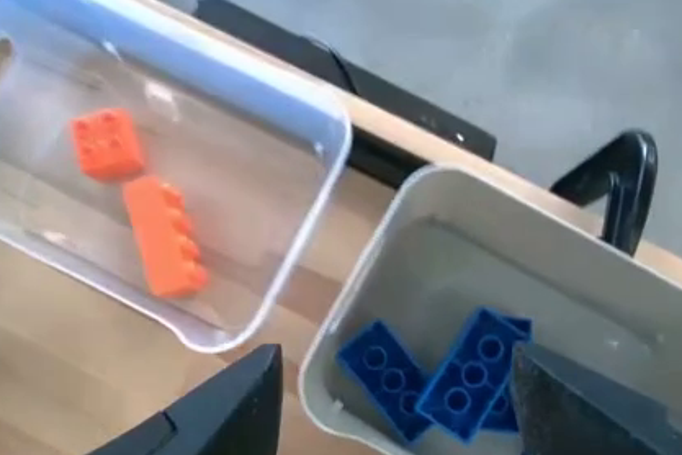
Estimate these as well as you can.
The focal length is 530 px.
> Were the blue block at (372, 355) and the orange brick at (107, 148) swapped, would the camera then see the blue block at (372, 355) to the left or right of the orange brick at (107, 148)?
left
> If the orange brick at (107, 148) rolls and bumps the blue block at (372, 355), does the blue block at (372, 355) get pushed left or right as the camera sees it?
right
